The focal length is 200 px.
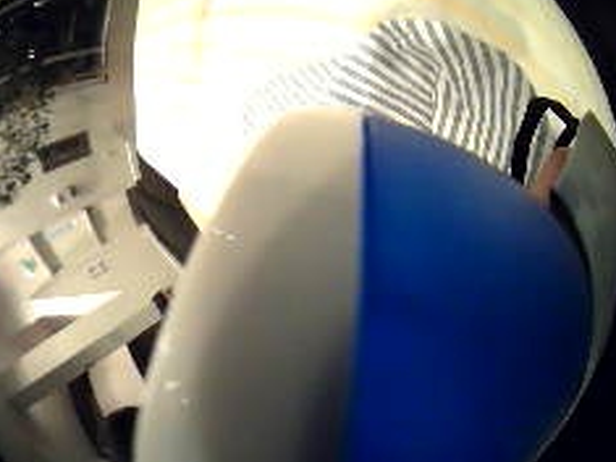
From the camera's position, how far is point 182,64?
271 millimetres

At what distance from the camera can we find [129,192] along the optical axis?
2.42 m

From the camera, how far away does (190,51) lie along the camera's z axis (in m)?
0.25

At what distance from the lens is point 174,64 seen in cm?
28.0

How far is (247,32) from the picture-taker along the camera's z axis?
0.630 feet
